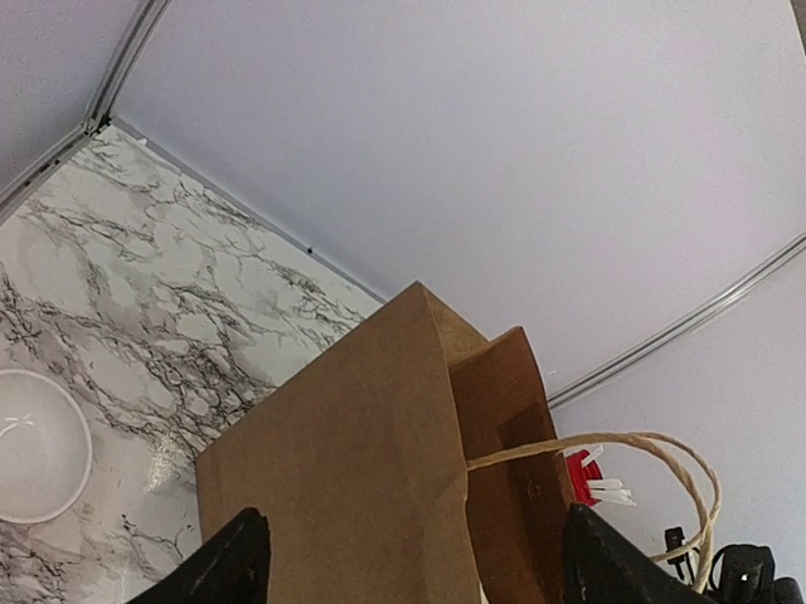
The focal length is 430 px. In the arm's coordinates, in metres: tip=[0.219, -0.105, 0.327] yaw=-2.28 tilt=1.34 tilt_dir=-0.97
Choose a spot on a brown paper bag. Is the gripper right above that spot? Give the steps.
Brown paper bag: pixel (350, 456)
Going straight down, the gripper lands at: (126, 572)
Offset right in the image ≈ 0.052 m
Offset up in the image ≈ 0.071 m
Image right, in the arm's axes = (cos(yaw), sin(yaw)) = (cos(-2.28), sin(-2.28)) = (-0.651, -0.759)
Image up, in the arm's axes = (-sin(yaw), cos(yaw)) = (0.759, -0.651)
Move = offset right × image right + offset up × image up = 0.052 × (-0.651, -0.759) + 0.071 × (0.759, -0.651) = (0.020, -0.086) m
Target = tip + move = (0.219, -0.105) + (0.020, -0.086) = (0.239, -0.191) m
Distance to move = √(0.020² + (-0.086)²) = 0.088 m
Lined up (within 0.02 m)? 0.088 ≥ 0.02, so no
